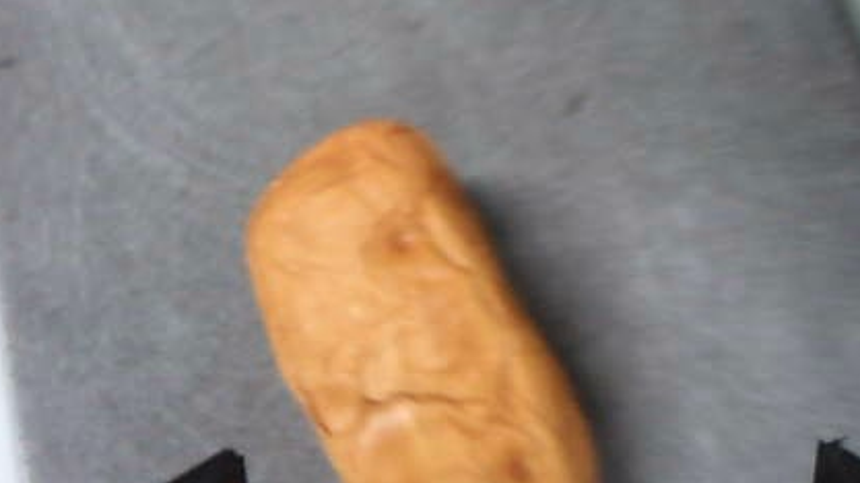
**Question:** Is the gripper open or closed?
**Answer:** The gripper is open, with its two dark tips far apart.

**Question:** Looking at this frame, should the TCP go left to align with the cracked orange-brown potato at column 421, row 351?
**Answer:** Yes

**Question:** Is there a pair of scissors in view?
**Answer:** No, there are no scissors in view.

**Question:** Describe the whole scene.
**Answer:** A single elongated, orange-brown object with a wrinkled, creased surface rests on a scuffed grey surface, running off the bottom of the picture. The dark tips of a gripper show at the bottom left and bottom right. The picture is somewhat blurry.

